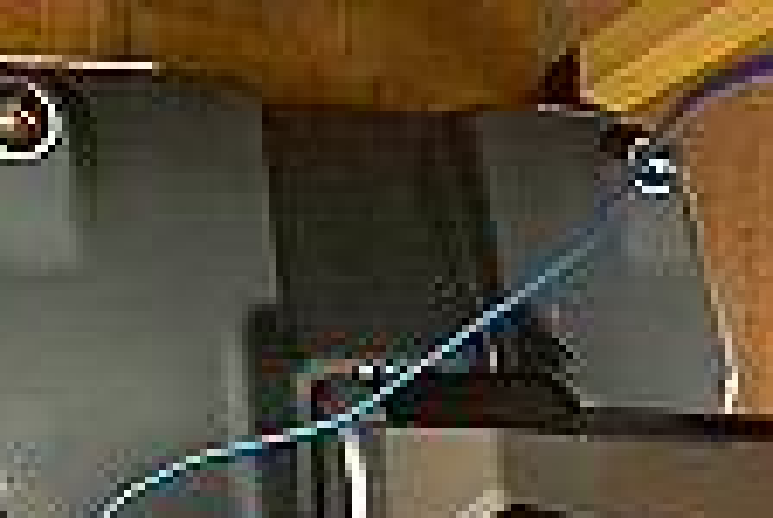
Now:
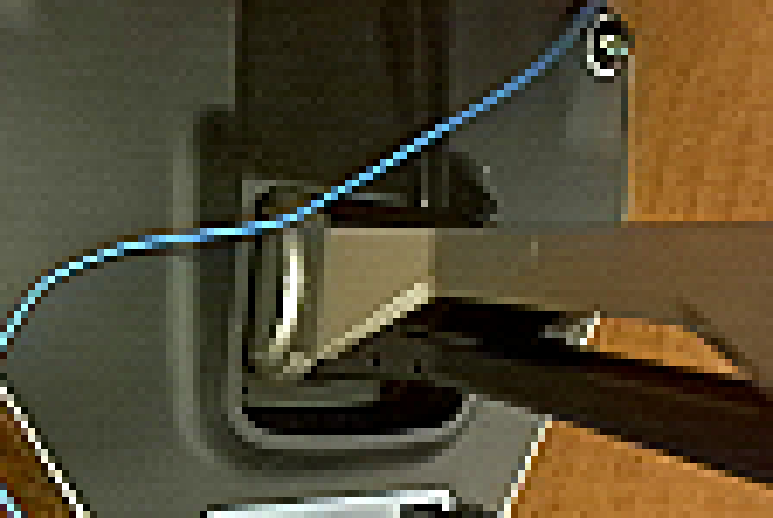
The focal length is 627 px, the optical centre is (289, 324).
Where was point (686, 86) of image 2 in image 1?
[754, 171]
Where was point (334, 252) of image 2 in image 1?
[396, 453]
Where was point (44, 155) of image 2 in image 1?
[99, 382]
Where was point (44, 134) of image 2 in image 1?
[98, 362]
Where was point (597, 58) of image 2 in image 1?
[646, 180]
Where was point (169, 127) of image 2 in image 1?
[216, 334]
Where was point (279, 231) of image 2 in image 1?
[335, 430]
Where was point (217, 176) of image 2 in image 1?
[268, 375]
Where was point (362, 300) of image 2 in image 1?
[433, 508]
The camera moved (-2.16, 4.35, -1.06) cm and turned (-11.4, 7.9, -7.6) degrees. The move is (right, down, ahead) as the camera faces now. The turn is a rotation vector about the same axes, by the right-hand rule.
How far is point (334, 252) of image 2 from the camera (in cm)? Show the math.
Same point in image 1: (396, 453)
Lens distortion: small
Corrected for the turn = (396, 453) rotated by (11.4, -7.9, 7.6) degrees = (298, 333)
Disparity in y = 333 - 252 = 81 px
Pixels from centre = 333 - 324 = 9 px
Depth = (focal length * move down - pixels from centre * move ahead) / disparity = (627 * 4.35 - 9 * (-1.06)) / 81 = (2727.45 - (-9.54)) / 81 = 2736.99 / 81 = 33.8 cm
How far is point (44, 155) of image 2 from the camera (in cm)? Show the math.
Same point in image 1: (99, 382)
Lens distortion: small
Corrected for the turn = (99, 382) rotated by (11.4, -7.9, 7.6) degrees = (0, 223)
Disparity in y = 223 - 155 = 68 px
Pixels from centre = 223 - 324 = -101 px
Depth = (focal length * move down - pixels from centre * move ahead) / disparity = (627 * 4.35 - (-101) * (-1.06)) / 68 = (2727.45 - 107.06) / 68 = 2620.39 / 68 = 38.5 cm
